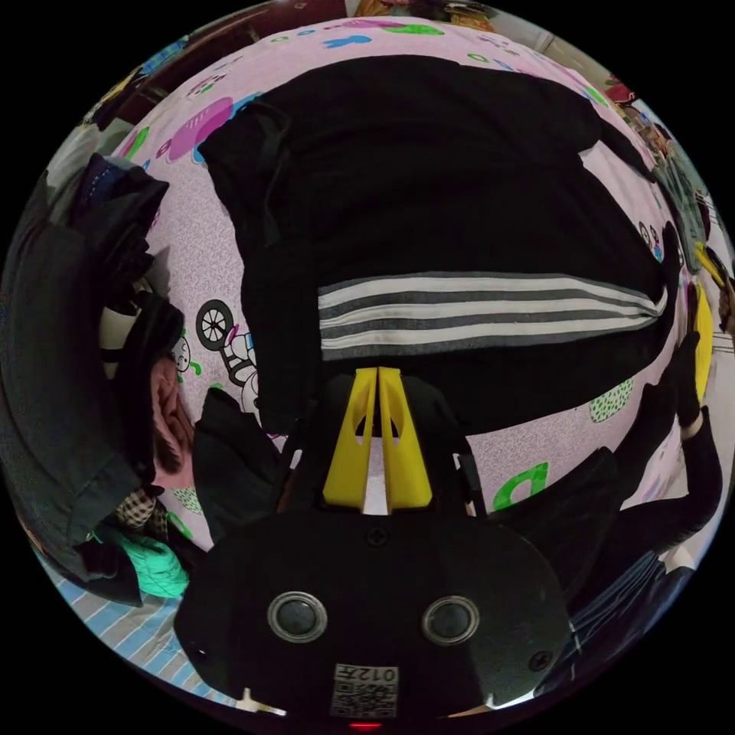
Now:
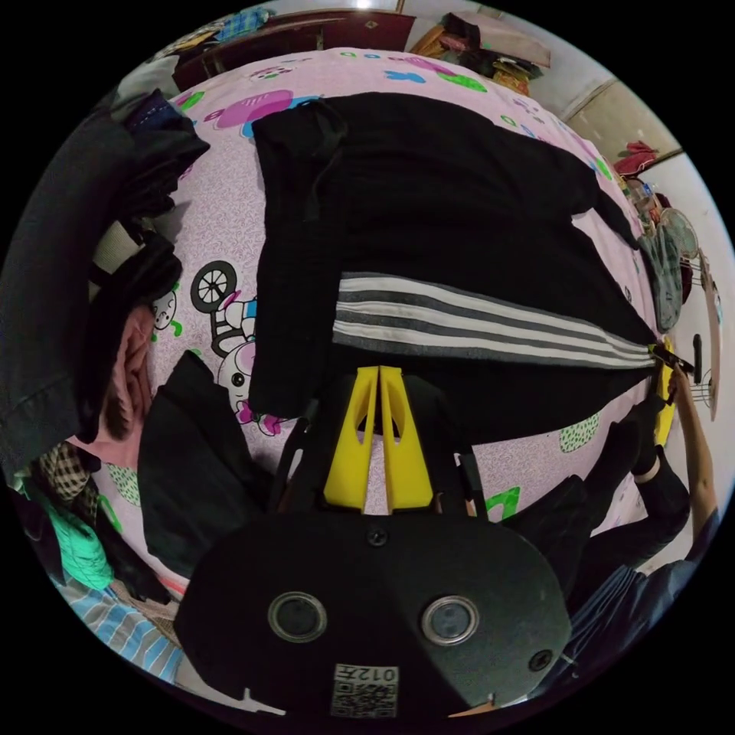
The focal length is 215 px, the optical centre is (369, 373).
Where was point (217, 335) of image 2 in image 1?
[231, 368]
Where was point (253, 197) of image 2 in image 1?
[222, 226]
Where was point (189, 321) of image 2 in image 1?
[204, 360]
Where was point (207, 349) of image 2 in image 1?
[227, 381]
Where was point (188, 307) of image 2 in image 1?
[200, 348]
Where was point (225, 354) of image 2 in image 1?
[242, 383]
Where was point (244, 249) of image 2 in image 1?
[229, 283]
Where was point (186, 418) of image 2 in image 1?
[224, 446]
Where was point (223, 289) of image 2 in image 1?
[223, 326]
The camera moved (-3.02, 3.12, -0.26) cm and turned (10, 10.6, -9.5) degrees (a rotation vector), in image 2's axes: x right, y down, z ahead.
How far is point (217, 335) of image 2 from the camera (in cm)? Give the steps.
Same point in image 1: (231, 368)
Lens distortion: too large to triangulate
Estimated depth ≈ 14.9 cm
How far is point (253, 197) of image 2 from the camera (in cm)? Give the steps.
Same point in image 1: (222, 226)
Lens distortion: too large to triangulate
Estimated depth ≈ 14.2 cm
